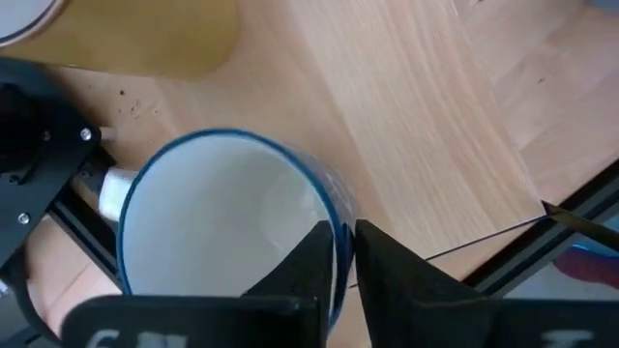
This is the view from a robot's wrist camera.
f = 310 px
Is the surface at (388, 17) nearer the camera than the black frame rail seen at (68, 209), or is it the reverse?
Answer: The surface at (388, 17).
Find the depth of the surface at (338, 115). Measure in millimeters.
Answer: Approximately 214mm.
The surface at (447, 172) and the surface at (291, 51): distance, in millimeters?
Answer: Approximately 133mm.
How far is the surface at (141, 127) from me, looking through this camera, in millimeters?
Answer: Approximately 262mm.
How far does the surface at (291, 51) lie from the point of view of this shot, in millimeters?
Answer: Approximately 215mm.
